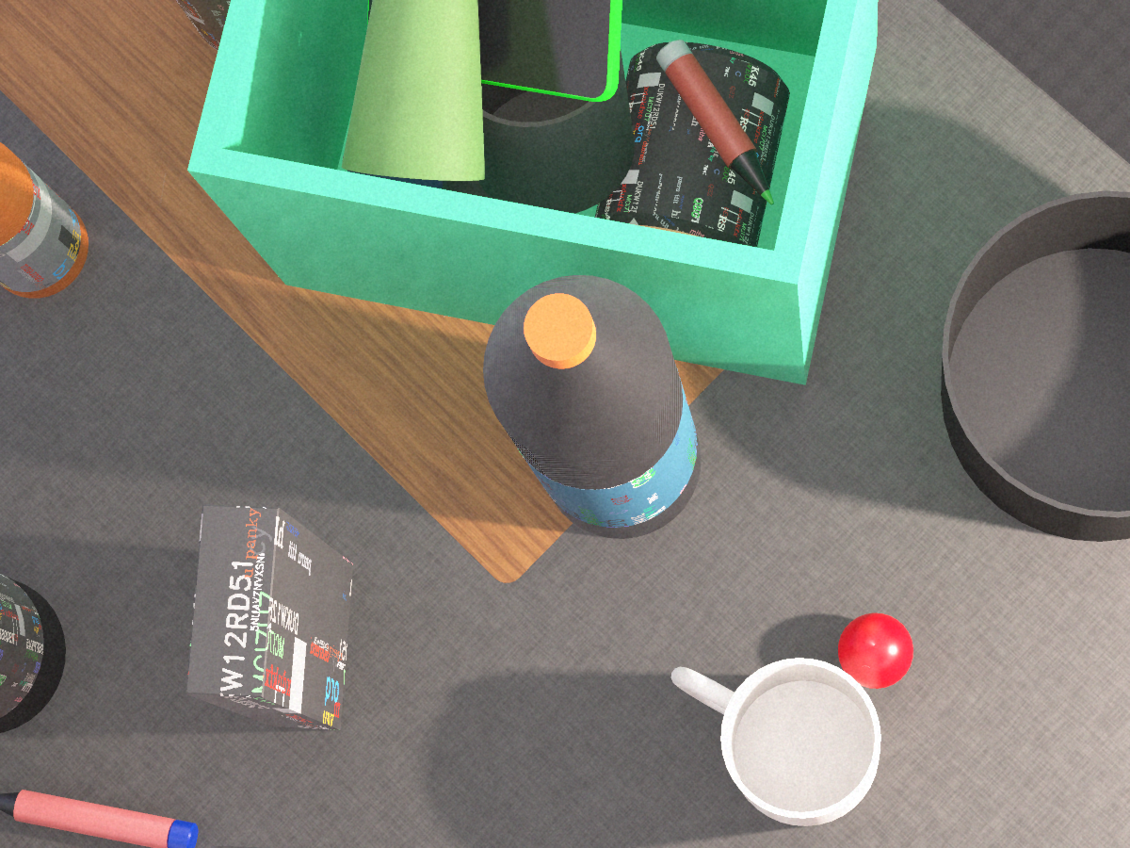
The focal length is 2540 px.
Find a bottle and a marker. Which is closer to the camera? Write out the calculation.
Bottle: pixel (595, 404), depth ≈ 114.0 cm
Marker: pixel (713, 114), depth ≈ 132.2 cm
Depths: 114.0 < 132.2
Closer to the camera: bottle
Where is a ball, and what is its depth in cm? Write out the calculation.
Location: (876, 650)
Edge pixels: (849, 623), (902, 677)
Apparent size = √((902 − 849)² + (677 − 623)²) = 76 px
Physical size ≈ 3.9 cm
Depth = focal length × physical size / apparent size = 2540 × 3.9 / 76 = 130.3 cm
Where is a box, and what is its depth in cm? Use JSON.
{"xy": [268, 619], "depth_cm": 121.5}
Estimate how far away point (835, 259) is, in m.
1.413
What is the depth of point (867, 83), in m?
1.422
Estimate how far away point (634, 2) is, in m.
1.412
